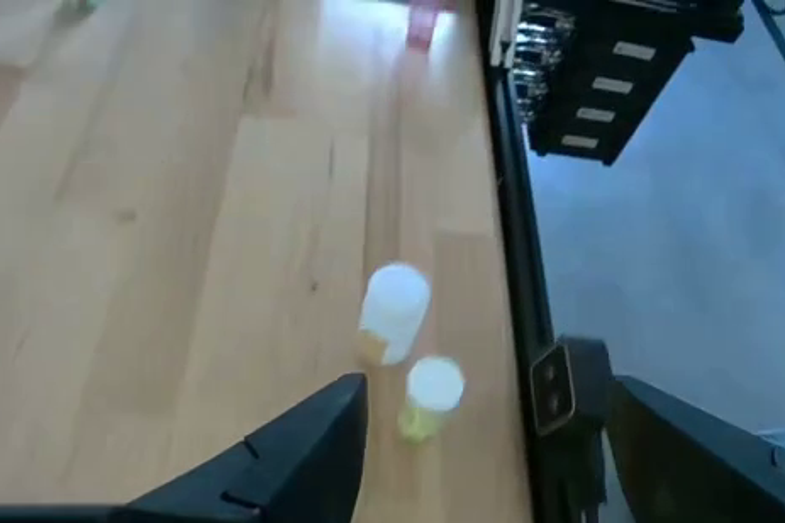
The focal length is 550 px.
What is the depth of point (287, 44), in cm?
44.4
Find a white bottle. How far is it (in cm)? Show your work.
Pixel: (395, 296)
Endpoints: (363, 306), (420, 322)
Span in pixels = sqrt((420 - 363)^2 + (322 - 306)^2) = 59 px
Real span: about 3.1 cm
Distance from the camera = focal length * real span / span in pixels = 550 * 3.1 / 59 = 28.9 cm
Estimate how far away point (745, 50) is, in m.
2.216
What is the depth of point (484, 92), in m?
0.470
